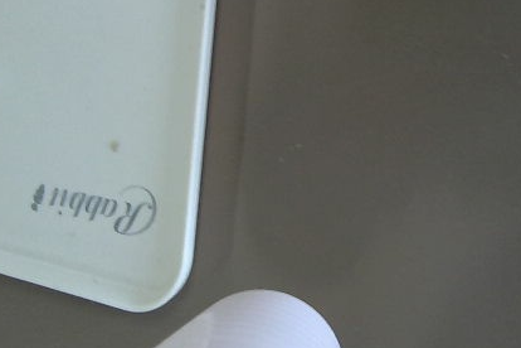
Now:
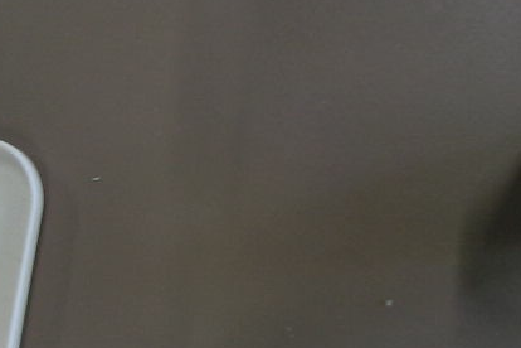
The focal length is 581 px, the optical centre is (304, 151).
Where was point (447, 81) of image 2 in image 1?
out of view
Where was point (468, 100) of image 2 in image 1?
out of view
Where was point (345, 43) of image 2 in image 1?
out of view
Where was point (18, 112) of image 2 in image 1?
out of view
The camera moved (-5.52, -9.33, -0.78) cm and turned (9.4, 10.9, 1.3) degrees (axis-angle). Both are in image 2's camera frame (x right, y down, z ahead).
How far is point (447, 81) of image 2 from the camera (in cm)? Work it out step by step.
Match in image 1: out of view, so can't triangulate
Depth by eye ≈ 28.3 cm
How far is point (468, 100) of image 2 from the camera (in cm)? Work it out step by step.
Match in image 1: out of view, so can't triangulate
Depth by eye ≈ 28.0 cm
